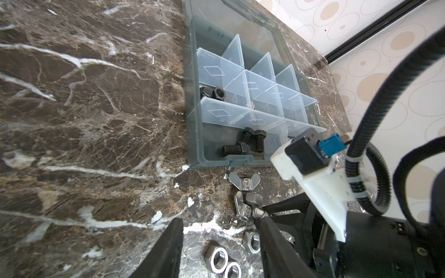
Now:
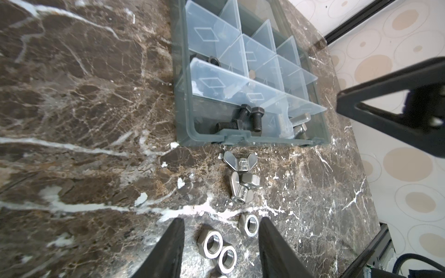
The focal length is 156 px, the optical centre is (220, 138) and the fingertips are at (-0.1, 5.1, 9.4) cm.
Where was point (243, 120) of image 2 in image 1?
[246, 142]
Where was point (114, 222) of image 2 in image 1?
[134, 237]
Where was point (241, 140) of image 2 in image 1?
[244, 163]
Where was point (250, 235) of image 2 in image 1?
[254, 252]
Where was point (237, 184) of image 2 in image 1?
[241, 203]
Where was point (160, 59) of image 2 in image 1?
[174, 92]
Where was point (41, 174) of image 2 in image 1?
[79, 195]
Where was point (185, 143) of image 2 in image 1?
[194, 166]
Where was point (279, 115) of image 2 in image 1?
[280, 136]
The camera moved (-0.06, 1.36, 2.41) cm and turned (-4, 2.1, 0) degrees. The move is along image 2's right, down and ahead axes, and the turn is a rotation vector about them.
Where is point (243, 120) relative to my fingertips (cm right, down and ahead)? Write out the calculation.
In image 1: (246, 142)
Lens distortion: small, but non-square pixels can throw off triangulation
Estimated depth ≈ 23.1 cm
Right of the camera = (x - centre x) · depth / focal length = (243 - 220) · 23.1 / 156 = 3.4 cm
Down from the camera = (y - centre y) · depth / focal length = (120 - 138) · 23.1 / 156 = -2.7 cm
From the fingertips = (right, down, depth) - fingertips = (3.4, -2.7, 23.1) - (-0.1, 5.1, 9.4) = (3.5, -7.8, 13.7) cm
Would the fingertips close on that exact spot? no
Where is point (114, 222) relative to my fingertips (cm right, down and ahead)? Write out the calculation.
In image 1: (134, 237)
Lens distortion: small
Corrected for the turn = (134, 237) rotated by (4, -2.1, 0) degrees = (130, 224)
Parallax in x = 130 - 114 = 16 px
Pixels from centre = 130 - 220 = -90 px
Depth = (focal length · move right - pixels from centre · move ahead) / parallax = (156 · (-0.06) - (-90) · 2.41) / 16 = (-9.36 - (-216.9)) / 16 = 207.54 / 16 = 13.0 cm
Right of the camera ≈ -8.9 cm
Down from the camera ≈ 6.5 cm
From the fingertips = (right, down, depth) - fingertips = (-8.9, 6.5, 13.0) - (-0.1, 5.1, 9.4) = (-8.8, 1.4, 3.6) cm
Would the fingertips close on that exact spot? no
